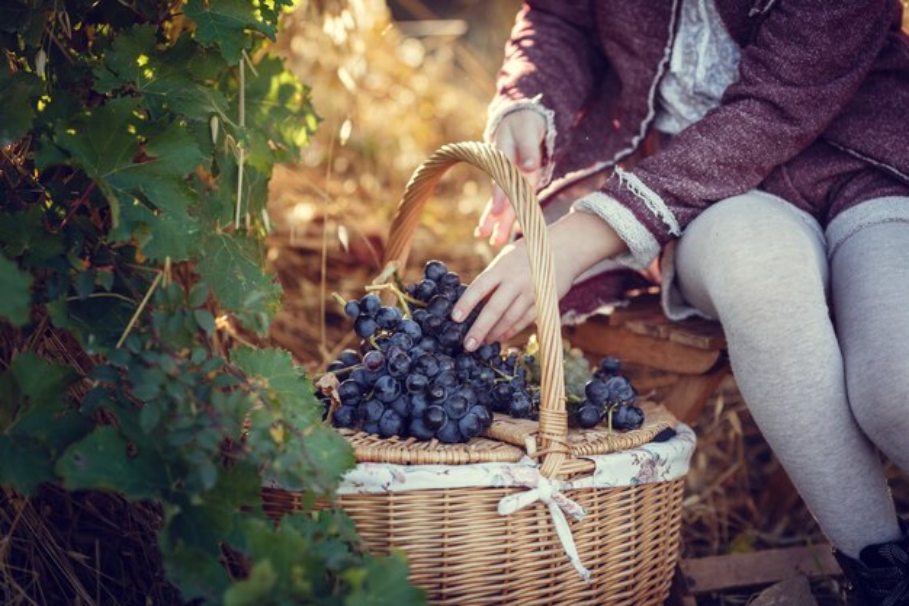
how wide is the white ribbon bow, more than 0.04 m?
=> Yes
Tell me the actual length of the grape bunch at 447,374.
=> around 0.285 m
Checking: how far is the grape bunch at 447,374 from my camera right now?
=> It's roughly 1.195 m from the lens.
